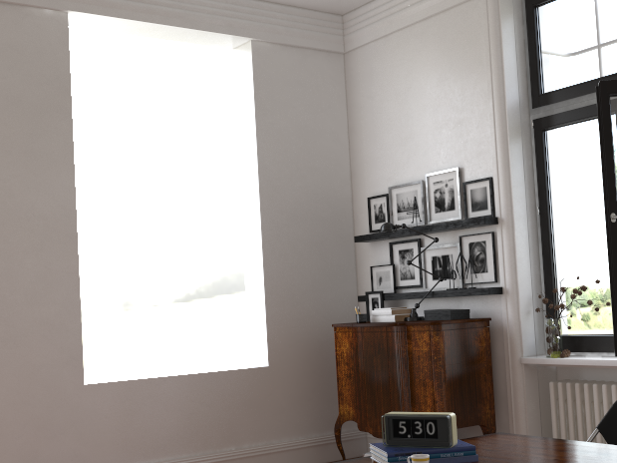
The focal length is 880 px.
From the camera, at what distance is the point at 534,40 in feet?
22.3

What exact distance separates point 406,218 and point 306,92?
4.80 feet

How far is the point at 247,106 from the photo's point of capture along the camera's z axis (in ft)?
25.1

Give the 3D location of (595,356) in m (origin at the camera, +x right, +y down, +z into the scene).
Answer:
(2.01, 0.88, 6.24)

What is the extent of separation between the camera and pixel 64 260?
6.40 meters

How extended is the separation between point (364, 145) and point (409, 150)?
1.93 ft

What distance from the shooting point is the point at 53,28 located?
6541 millimetres

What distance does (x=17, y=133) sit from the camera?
6293 mm

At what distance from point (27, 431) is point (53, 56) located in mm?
2733

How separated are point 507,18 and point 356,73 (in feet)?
5.52

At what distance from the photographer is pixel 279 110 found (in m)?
7.71

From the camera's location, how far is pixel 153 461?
6654mm

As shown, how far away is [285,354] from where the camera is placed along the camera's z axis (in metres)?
7.48

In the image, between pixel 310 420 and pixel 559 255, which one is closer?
pixel 559 255

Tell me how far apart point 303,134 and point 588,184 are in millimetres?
2542

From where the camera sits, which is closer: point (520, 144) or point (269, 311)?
point (520, 144)

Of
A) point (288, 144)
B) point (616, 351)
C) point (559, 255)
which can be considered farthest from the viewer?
point (288, 144)

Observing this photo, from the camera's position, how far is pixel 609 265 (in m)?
5.61

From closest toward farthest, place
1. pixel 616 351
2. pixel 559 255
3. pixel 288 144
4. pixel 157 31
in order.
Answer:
1. pixel 616 351
2. pixel 559 255
3. pixel 157 31
4. pixel 288 144

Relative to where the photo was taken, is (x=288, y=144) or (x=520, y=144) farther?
(x=288, y=144)

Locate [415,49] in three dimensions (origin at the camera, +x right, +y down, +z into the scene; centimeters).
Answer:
(88, -151, 745)

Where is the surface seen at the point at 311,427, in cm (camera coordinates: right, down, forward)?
(3, 169, 757)

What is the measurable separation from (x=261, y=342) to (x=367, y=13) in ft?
9.93
